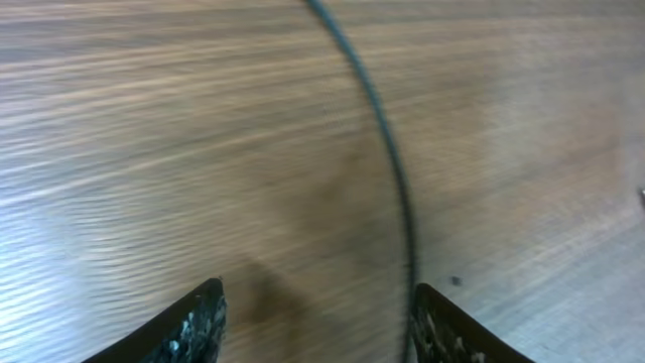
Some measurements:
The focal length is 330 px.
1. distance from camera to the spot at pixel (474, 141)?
7.1 in from the camera.
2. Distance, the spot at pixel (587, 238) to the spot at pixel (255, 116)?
Close to 8.2 in.
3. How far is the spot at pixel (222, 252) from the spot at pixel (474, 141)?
The distance is about 5.6 in.
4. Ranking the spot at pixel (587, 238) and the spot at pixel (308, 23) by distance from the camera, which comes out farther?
The farther one is the spot at pixel (587, 238).
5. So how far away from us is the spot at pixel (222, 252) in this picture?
The camera is 4.8 in from the spot at pixel (222, 252).
